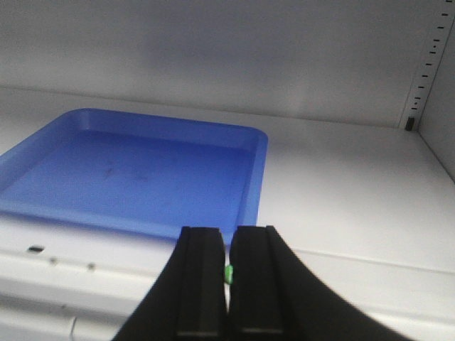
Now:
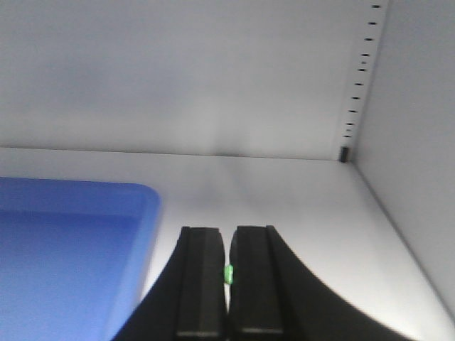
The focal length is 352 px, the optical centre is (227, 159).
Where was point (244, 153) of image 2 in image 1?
[323, 119]
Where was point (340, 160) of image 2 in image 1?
[406, 128]
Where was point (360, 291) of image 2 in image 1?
[419, 209]
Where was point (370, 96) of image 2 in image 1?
[438, 74]
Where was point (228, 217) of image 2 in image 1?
[315, 158]
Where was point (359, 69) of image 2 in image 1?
[430, 53]
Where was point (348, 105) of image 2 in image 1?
[417, 82]
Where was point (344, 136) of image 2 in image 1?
[412, 108]
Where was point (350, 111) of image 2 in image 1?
[418, 87]
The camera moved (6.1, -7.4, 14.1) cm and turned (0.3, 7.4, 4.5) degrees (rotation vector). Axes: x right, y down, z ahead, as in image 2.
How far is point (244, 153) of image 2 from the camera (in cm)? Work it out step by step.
In image 1: (323, 119)
Lens distortion: small
With the camera's turn undone = (323, 119) rotated by (-0.3, -7.4, -4.5) degrees = (272, 116)
Shift in y = 116 - 153 = -37 px
Pixels from centre = 116 - 159 = -43 px
Depth = (focal length * move down - pixels from centre * move ahead) / shift = (352 * (-7.4) - (-43) * 14.1) / (-37) = (-2604.8 - (-606.3)) / (-37) = -1998.5 / (-37) = 54.0 cm
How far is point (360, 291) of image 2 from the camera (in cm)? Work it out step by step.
In image 1: (419, 209)
Lens distortion: small
With the camera's turn undone = (419, 209) rotated by (-0.3, -7.4, -4.5) degrees = (367, 195)
Shift in y = 195 - 291 = -96 px
Pixels from centre = 195 - 159 = 36 px
Depth = (focal length * move down - pixels from centre * move ahead) / shift = (352 * (-7.4) - 36 * 14.1) / (-96) = (-2604.8 - 507.6) / (-96) = -3112.4 / (-96) = 32.4 cm
